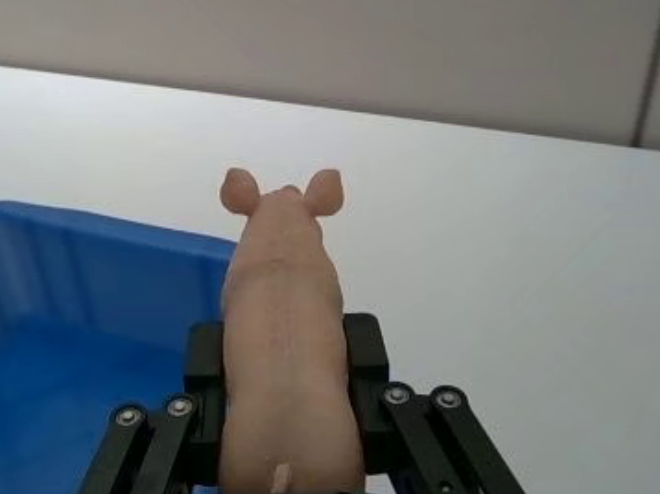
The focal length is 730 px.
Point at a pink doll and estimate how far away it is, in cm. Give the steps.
Position in the image: (282, 286)
Edge pixels: (225, 331), (341, 331)
Size in pixels = 341 - 225 = 116 px
Actual size: about 2.5 cm
Depth = focal length * actual size / size in pixels = 730 * 2.5 / 116 = 15.7 cm
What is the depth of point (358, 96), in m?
0.57
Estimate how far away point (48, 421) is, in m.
0.34
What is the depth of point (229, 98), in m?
0.60
